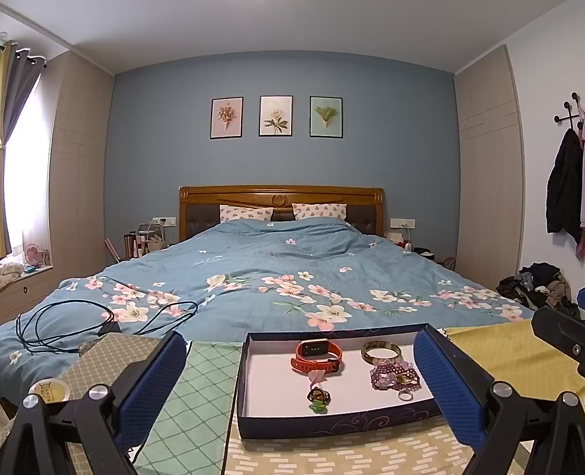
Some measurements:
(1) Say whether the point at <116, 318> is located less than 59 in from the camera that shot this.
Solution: Yes
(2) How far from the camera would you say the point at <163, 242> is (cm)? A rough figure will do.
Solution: 243 cm
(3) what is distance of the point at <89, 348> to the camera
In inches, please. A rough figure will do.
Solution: 14 in
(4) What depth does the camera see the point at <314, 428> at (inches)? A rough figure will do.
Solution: 9 in
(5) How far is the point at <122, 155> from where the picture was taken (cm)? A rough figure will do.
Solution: 241 cm
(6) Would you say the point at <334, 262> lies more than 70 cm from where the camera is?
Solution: Yes
